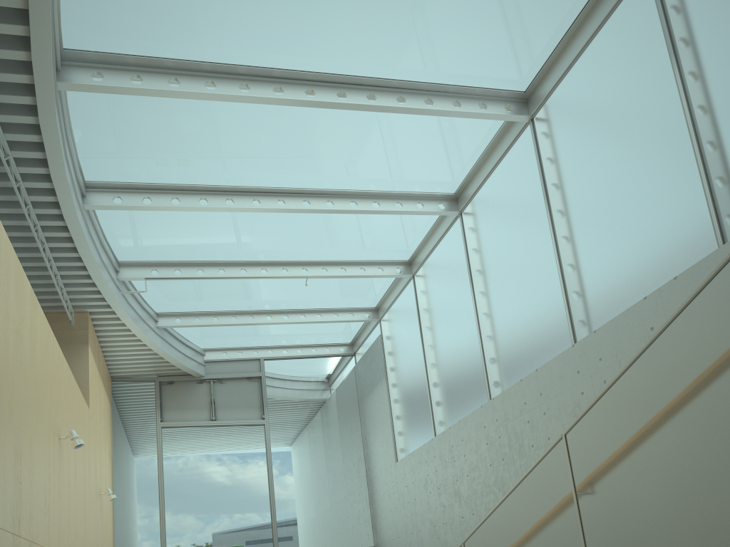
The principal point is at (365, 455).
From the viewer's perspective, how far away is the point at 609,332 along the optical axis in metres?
5.26

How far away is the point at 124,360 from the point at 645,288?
333 inches

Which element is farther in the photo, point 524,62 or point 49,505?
point 524,62

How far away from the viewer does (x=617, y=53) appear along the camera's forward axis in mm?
5083

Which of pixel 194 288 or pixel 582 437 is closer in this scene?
pixel 582 437

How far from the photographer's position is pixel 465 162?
721cm

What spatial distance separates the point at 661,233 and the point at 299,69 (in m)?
3.46

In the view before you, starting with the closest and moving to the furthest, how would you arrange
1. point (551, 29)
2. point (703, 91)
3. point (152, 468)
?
point (703, 91) → point (551, 29) → point (152, 468)

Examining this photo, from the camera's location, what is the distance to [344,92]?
5.69 metres

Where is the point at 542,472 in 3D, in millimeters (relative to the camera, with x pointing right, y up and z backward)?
(1067, -108, -3632)

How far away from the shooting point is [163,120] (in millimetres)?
5779

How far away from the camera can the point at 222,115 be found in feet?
19.1

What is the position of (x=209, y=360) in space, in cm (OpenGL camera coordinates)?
(-302, 182, -1172)

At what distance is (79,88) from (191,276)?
3.49 metres

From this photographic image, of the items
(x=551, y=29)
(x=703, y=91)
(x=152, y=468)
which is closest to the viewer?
(x=703, y=91)

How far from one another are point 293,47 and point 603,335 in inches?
144

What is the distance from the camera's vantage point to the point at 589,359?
552 centimetres

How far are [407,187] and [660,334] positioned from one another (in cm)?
560

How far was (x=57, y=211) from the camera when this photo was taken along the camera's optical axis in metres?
6.08

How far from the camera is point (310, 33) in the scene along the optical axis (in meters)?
5.08

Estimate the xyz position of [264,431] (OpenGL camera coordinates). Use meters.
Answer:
(-1.96, 0.45, -11.74)

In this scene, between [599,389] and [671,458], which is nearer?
[671,458]

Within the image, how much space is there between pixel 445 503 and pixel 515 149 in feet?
14.9
